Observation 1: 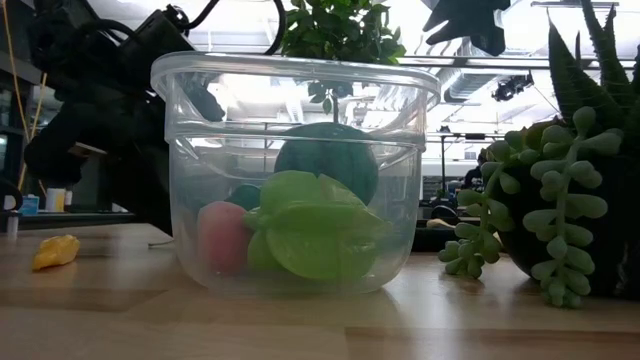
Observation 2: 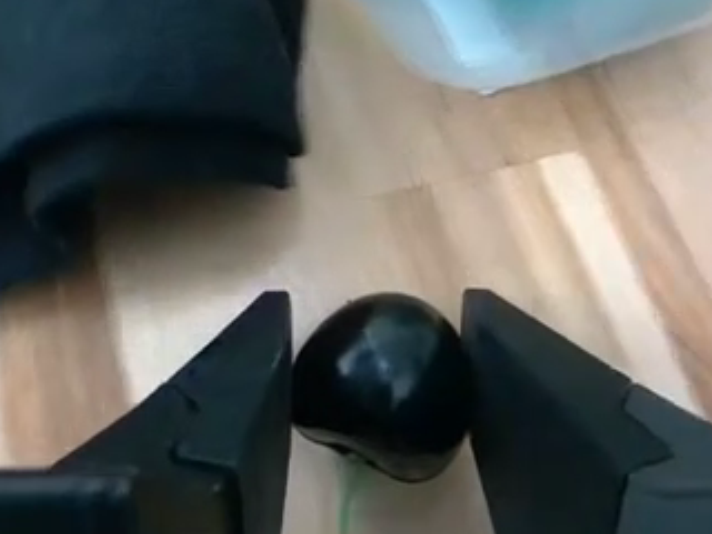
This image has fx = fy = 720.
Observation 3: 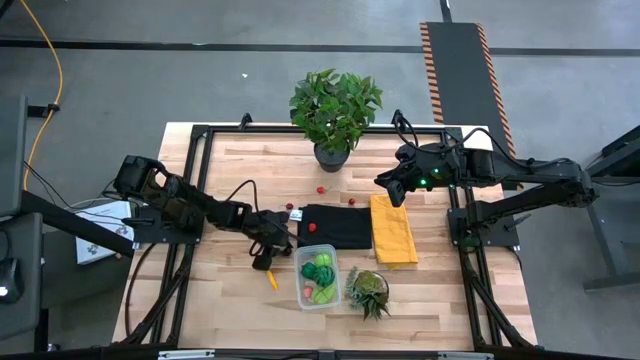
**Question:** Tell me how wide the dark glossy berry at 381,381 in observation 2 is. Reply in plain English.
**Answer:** I'd put it at 23 mm.

